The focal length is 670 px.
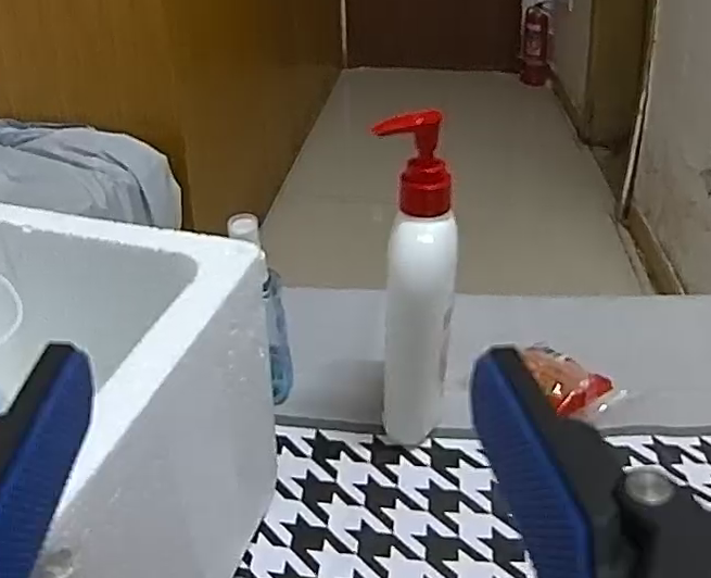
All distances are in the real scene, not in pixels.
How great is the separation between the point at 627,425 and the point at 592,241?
1.814 m

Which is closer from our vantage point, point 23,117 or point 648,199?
point 23,117

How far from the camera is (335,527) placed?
1.176 feet

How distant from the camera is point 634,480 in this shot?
0.086 meters

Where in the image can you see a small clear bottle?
(273, 306)

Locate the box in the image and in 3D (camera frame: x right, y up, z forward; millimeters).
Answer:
(170, 417), at (-65, -47, 230)

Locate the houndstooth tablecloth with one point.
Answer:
(495,504)

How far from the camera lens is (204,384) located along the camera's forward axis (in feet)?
0.838

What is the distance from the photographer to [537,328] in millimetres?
500

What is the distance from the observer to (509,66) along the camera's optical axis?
3.707 meters

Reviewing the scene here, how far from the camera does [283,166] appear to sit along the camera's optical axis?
2.475 m

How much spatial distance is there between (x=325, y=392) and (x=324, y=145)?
244.7 cm

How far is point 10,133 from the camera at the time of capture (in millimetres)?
1423

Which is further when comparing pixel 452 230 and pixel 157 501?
pixel 452 230

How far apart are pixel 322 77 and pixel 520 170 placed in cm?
116.7

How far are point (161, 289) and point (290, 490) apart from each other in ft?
0.493

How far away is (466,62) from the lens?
372.2 cm

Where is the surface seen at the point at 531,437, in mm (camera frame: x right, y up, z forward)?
(27, -23, 100)

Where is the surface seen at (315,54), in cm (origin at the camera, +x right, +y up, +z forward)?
(-17.5, 106.9, 292.0)

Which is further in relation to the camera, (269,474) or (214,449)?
(269,474)

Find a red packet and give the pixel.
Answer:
(572, 379)
